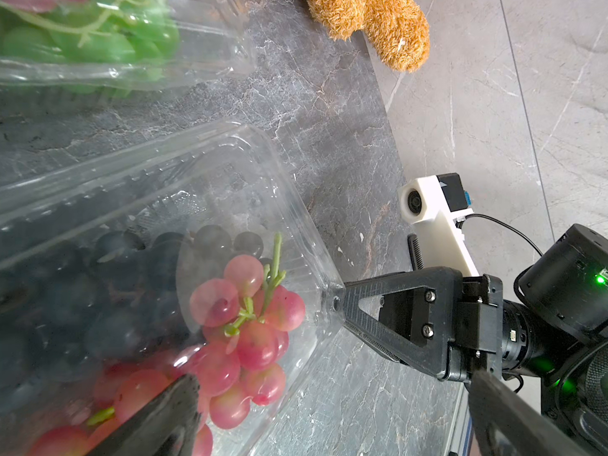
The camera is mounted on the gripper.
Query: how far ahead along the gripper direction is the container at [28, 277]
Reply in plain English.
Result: Ignoring sideways offset, the container at [28, 277] is ahead of the fingertips along the tool axis by 0.037 m.
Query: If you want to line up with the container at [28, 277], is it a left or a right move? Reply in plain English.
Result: To center on the container at [28, 277], the arm must translate left.
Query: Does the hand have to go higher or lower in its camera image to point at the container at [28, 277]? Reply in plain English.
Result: Pointing the TCP at the container at [28, 277] means moving it in the image up.
